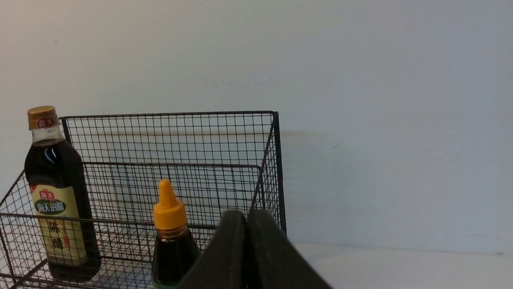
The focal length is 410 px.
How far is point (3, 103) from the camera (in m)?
0.756
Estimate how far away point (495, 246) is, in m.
0.588
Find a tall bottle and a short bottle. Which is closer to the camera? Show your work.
Tall bottle: at (53, 163), depth ≈ 50.0 cm
Short bottle: at (177, 252), depth ≈ 39.1 cm
Compare the depths: 39.1 < 50.0
Closer: short bottle
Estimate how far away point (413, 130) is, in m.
0.558
